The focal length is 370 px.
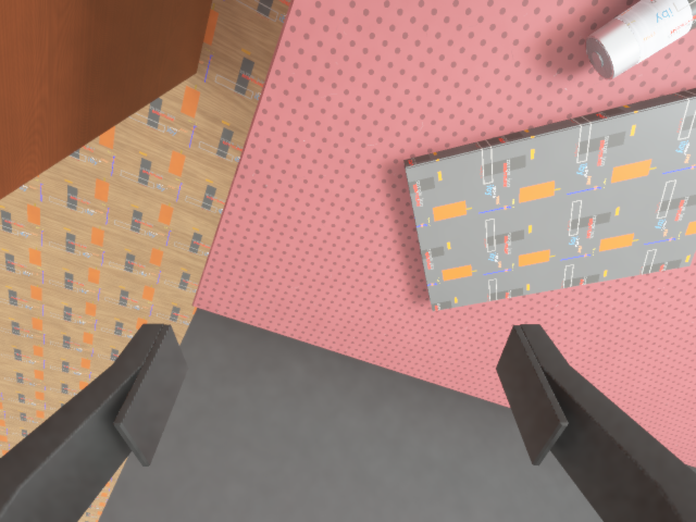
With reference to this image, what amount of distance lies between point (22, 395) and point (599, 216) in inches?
98.29

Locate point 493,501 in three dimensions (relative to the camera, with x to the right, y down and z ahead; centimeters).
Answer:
(27.1, 45.0, 69.8)

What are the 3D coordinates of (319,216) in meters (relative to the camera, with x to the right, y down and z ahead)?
(-0.027, -0.041, 0.349)

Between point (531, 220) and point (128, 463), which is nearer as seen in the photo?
point (531, 220)

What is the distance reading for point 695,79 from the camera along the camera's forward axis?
274 millimetres

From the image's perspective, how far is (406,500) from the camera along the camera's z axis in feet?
2.046

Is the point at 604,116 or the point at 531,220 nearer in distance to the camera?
the point at 604,116

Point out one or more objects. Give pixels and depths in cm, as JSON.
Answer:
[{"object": "battery", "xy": [638, 34], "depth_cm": 23.0}, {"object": "book", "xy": [559, 203], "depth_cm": 32.0}]

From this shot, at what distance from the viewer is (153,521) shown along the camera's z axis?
45.9 centimetres

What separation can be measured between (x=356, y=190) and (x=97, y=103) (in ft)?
1.516

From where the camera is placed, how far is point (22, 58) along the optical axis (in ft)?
1.230

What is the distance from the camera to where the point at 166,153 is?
1.085 m

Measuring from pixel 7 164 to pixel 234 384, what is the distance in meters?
0.428

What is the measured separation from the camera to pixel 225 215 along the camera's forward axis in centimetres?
34.9

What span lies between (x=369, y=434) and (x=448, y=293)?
41.8cm

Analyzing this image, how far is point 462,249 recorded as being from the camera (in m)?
0.350

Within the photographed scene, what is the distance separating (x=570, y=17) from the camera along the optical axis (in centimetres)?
25.2

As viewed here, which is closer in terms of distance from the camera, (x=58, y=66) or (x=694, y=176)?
(x=694, y=176)
